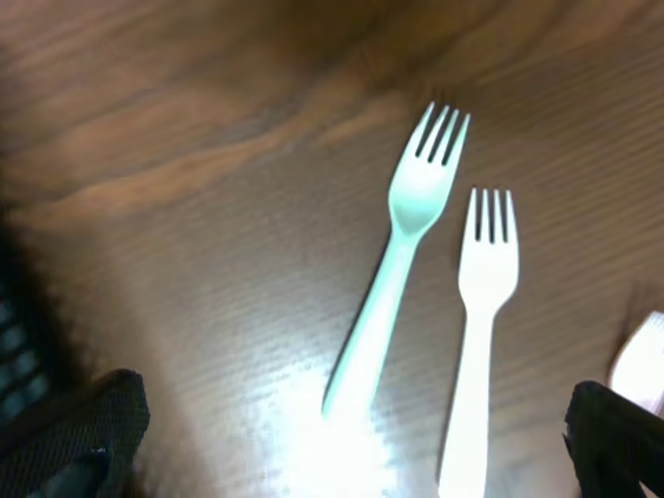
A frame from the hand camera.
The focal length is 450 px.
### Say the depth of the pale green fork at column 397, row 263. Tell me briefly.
I'd estimate 8.0in.

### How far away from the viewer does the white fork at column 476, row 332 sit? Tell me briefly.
Roughly 8.2in.

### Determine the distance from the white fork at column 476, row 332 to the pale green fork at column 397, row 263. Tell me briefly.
Around 2.0in.

